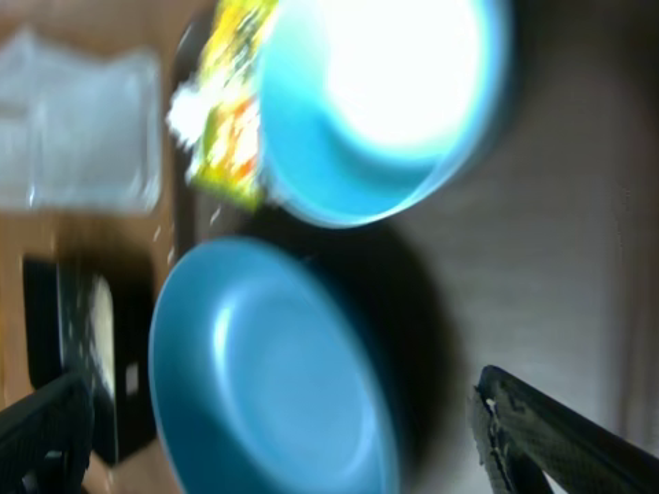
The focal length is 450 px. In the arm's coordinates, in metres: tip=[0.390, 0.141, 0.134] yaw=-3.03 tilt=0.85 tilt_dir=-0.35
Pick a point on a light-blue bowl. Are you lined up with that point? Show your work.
Light-blue bowl: pixel (343, 180)
Where the gripper would land if lowered straight down: (508, 306)
Gap right in the picture ≈ -0.079 m
Gap up in the picture ≈ 0.056 m
Picture right, in the arm's axes = (cos(yaw), sin(yaw)) = (cos(-3.03), sin(-3.03)) = (-0.994, -0.111)
Picture up, in the arm's axes = (-sin(yaw), cos(yaw)) = (0.111, -0.994)
Move = gap right × picture right + gap up × picture up = -0.079 × (-0.994, -0.111) + 0.056 × (0.111, -0.994) = (0.085, -0.047) m
Target = tip + move = (0.390, 0.141) + (0.085, -0.047) = (0.475, 0.094) m
Distance to move = √(0.085² + (-0.047)²) = 0.097 m
Lined up (within 0.02 m)? 0.097 ≥ 0.02, so no
